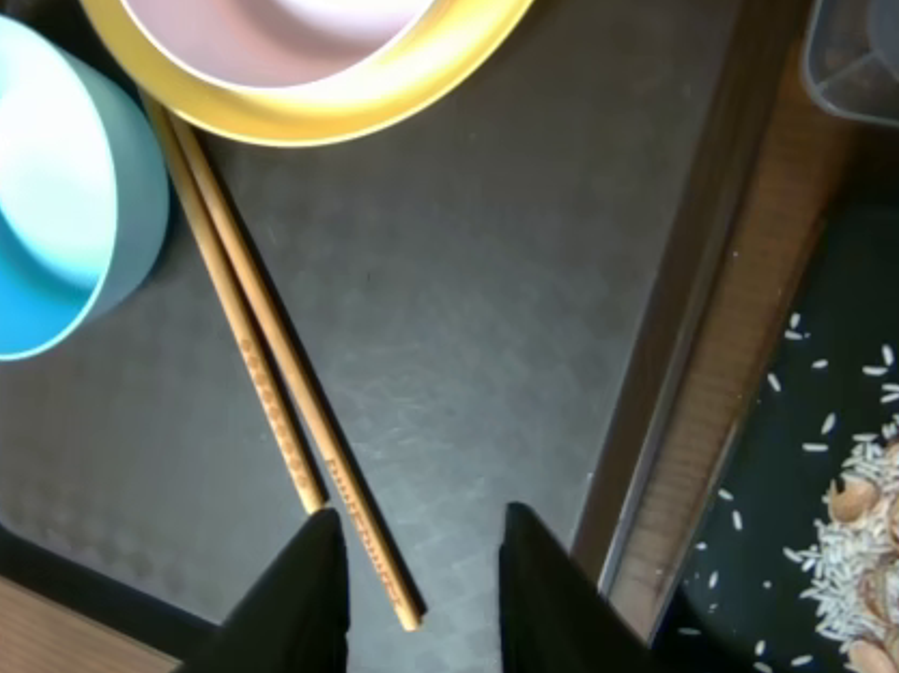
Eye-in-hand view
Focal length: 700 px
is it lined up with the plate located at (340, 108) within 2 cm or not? Nope.
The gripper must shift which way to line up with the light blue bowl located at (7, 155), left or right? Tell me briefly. Looks like left.
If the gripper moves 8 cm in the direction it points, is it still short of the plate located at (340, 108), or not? Yep.
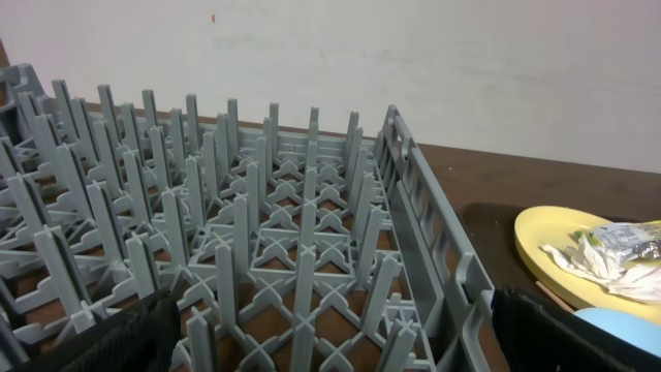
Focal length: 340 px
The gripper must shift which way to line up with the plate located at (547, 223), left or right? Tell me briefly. Looks like right.
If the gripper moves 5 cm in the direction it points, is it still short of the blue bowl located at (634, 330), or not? Yep.
